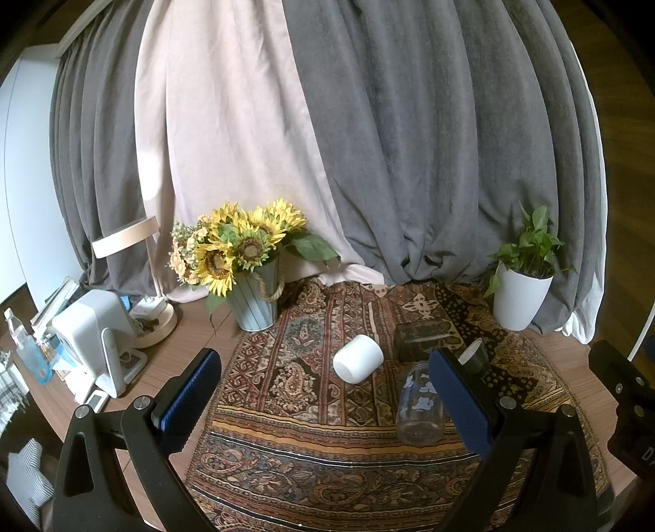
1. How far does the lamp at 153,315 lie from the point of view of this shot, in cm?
54.0 cm
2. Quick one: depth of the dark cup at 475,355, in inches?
13.7 in
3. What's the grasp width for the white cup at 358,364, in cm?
8.5 cm
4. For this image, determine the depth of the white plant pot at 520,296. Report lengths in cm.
40.7 cm
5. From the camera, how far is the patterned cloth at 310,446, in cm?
30.0 cm
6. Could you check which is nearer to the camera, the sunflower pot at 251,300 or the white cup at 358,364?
the white cup
